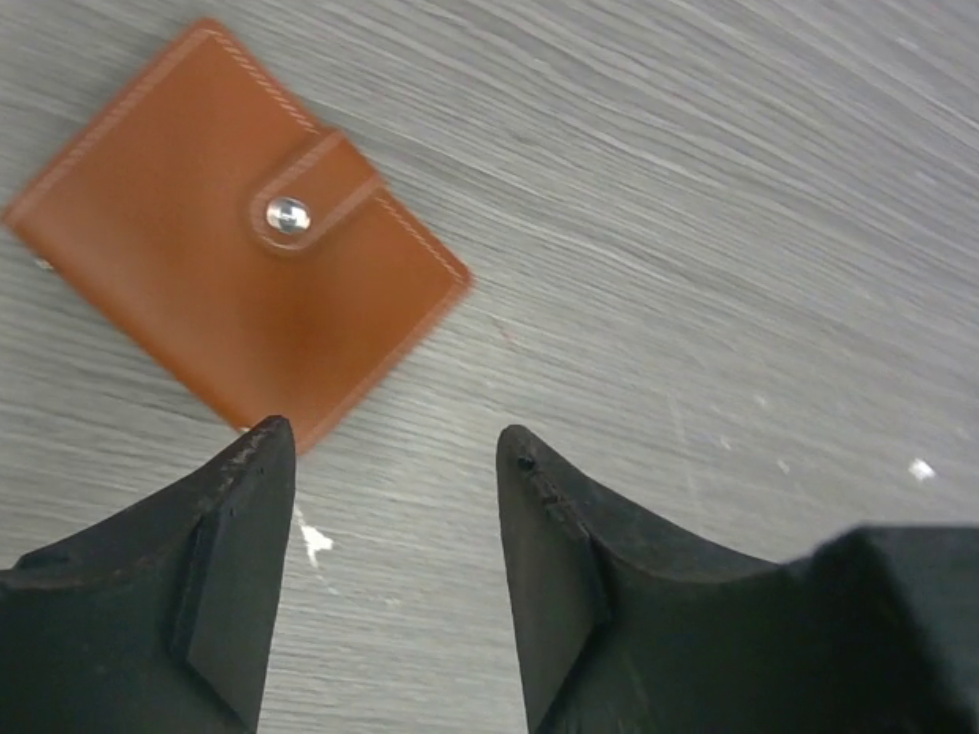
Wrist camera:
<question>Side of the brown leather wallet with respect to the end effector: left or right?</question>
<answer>left</answer>
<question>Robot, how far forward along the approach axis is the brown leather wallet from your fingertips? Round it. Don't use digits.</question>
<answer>seven centimetres</answer>
